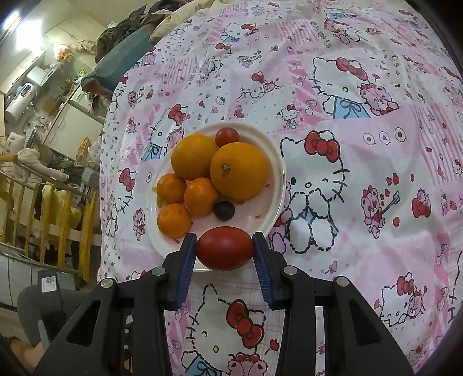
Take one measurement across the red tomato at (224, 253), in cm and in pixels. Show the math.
True size ≈ 3.0 cm
Opposite edges: (224, 226), (224, 271)
Size in the image = 271 - 226 = 45 px
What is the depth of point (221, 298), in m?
0.176
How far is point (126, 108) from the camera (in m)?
0.395
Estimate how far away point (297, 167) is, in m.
0.182
